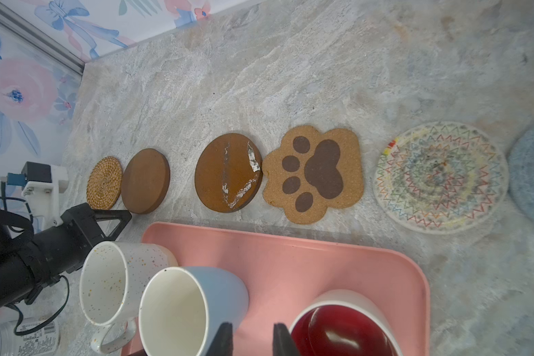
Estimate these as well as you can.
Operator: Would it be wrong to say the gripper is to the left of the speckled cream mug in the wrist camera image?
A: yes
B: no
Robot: A: yes
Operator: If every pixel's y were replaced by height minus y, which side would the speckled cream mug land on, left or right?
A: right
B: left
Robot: B: left
